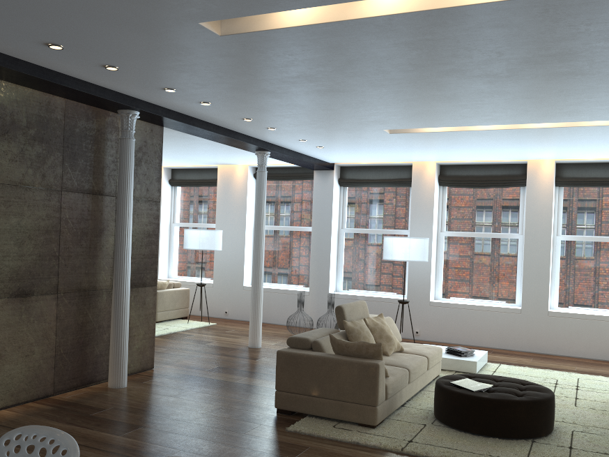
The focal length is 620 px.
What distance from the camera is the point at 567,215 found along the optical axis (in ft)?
32.5

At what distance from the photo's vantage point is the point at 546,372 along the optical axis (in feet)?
26.7

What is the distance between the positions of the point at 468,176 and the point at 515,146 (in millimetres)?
2054

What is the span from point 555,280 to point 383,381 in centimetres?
557

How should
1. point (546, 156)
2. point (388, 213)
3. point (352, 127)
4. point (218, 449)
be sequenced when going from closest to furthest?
1. point (218, 449)
2. point (352, 127)
3. point (546, 156)
4. point (388, 213)

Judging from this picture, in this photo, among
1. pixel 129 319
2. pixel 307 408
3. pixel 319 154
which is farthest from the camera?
pixel 319 154

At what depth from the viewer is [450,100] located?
5878 mm

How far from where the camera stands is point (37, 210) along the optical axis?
5.73 m

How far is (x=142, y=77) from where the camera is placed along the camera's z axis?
5.44 metres

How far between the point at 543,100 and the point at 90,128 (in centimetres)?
443

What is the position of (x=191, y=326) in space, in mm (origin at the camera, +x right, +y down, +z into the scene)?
(-1974, 1710, 10766)

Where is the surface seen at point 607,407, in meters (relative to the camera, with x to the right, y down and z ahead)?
(3.13, 1.85, 6.42)

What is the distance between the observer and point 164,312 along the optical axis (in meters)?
11.2

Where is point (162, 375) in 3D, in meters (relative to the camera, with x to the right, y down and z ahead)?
(-1.64, 1.69, 7.06)

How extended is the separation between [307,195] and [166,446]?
24.9 ft

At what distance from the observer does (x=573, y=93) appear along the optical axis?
545 cm

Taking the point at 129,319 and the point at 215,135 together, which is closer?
the point at 129,319

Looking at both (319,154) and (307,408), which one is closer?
(307,408)

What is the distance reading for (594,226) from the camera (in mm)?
9737

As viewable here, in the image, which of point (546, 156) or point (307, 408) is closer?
point (307, 408)

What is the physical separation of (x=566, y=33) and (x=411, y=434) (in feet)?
10.8

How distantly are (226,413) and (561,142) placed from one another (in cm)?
541

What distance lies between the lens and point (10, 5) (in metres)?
3.80
